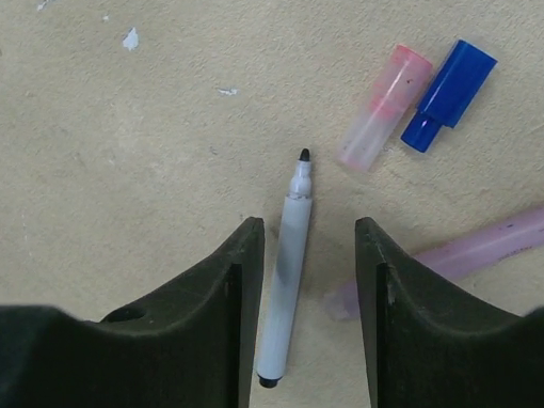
> The blue cap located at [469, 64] closer than 2 inches to the fingertips?
no
> How much does the wrist need to advance for the fingertips to be even with the white pen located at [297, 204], in inches?
0.3
